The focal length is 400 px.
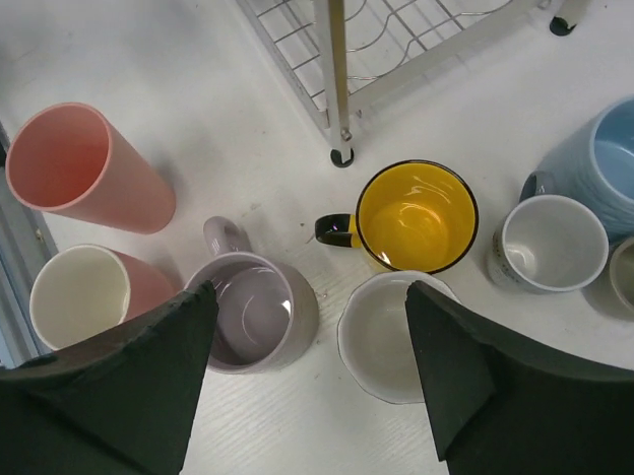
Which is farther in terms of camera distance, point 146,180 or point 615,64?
point 615,64

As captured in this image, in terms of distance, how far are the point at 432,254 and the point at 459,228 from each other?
0.149 ft

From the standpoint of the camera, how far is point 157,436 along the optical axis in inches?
3.74

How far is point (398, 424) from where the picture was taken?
0.33 meters

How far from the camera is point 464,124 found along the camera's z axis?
39.1cm

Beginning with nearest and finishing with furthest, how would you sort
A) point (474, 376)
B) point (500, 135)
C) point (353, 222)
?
point (474, 376) → point (353, 222) → point (500, 135)

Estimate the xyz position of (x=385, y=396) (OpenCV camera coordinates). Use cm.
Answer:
(4.1, 9.5, 23.5)

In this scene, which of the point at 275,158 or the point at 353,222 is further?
the point at 275,158

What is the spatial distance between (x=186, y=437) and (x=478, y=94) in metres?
0.40

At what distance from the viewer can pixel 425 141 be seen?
392 mm

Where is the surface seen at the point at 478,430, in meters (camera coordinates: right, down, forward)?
(0.036, 0.043, 0.087)

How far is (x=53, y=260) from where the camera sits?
0.30m

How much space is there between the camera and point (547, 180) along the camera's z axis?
0.985 ft

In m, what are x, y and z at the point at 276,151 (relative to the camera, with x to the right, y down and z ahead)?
(-0.041, -0.089, 0.410)

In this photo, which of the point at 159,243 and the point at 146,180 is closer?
the point at 146,180

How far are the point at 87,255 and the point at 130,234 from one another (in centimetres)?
10.5

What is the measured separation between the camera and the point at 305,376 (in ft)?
1.16

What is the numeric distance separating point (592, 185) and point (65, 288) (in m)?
0.42

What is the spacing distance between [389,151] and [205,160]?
0.19 m

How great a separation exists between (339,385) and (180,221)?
225 mm

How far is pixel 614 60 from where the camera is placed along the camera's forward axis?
388mm

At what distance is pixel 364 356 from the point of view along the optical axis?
257 mm

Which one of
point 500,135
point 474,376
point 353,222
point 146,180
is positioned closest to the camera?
point 474,376
